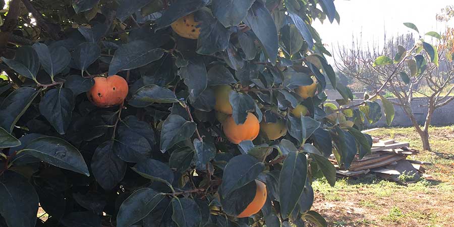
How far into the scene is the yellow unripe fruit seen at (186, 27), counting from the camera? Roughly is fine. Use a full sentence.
From the lens, the yellow unripe fruit seen at (186, 27) is about 110 cm away.
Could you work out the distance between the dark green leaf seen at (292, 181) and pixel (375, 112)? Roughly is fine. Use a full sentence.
A straight line from the dark green leaf seen at (292, 181) to pixel (375, 112) would be 80 cm long.
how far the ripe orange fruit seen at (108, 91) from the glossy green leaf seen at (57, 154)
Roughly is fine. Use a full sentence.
The ripe orange fruit seen at (108, 91) and the glossy green leaf seen at (57, 154) sit about 22 cm from each other.
